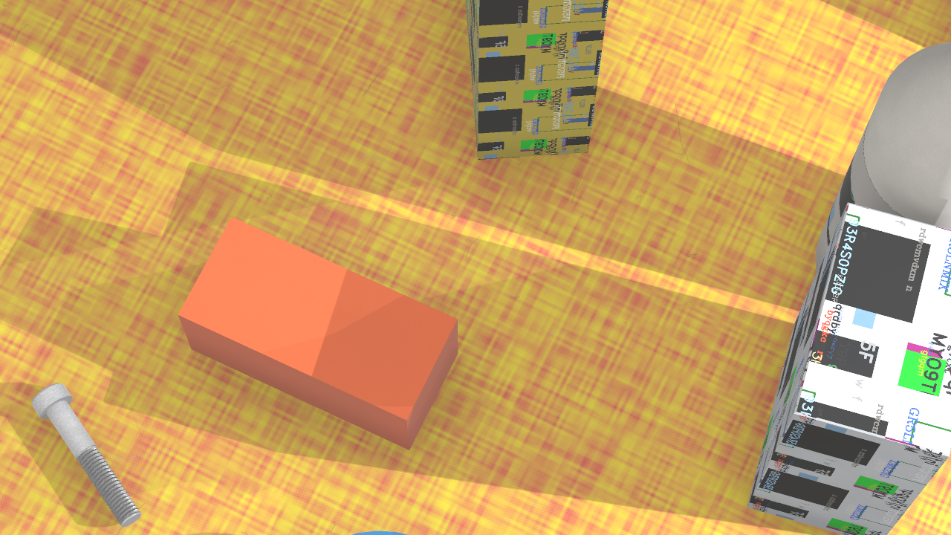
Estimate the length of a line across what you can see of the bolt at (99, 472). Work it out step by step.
True size: about 8.1 cm
Edge pixels: (43, 388), (133, 522)
Apparent size = sqrt((133 - 43)^2 + (522 - 388)^2) = 161 px
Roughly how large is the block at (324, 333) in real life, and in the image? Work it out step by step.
True size: about 13.0 cm
Edge pixels: (199, 276), (440, 387)
Apparent size = sqrt((440 - 199)^2 + (387 - 276)^2) = 265 px
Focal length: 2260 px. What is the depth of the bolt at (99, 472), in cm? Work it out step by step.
Depth = focal length * true size / apparent size = 2260 * 8.1 / 161 = 113.7 cm
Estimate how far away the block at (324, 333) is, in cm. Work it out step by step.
Depth = focal length * true size / apparent size = 2260 * 13.0 / 265 = 110.9 cm
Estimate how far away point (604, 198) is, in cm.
117.0
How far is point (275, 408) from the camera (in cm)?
113.2
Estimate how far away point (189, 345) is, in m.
1.135
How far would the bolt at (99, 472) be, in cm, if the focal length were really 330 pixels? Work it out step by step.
Depth = focal length * true size / apparent size = 330 * 8.1 / 161 = 16.6 cm
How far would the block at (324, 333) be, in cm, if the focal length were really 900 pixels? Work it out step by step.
Depth = focal length * true size / apparent size = 900 * 13.0 / 265 = 44.2 cm
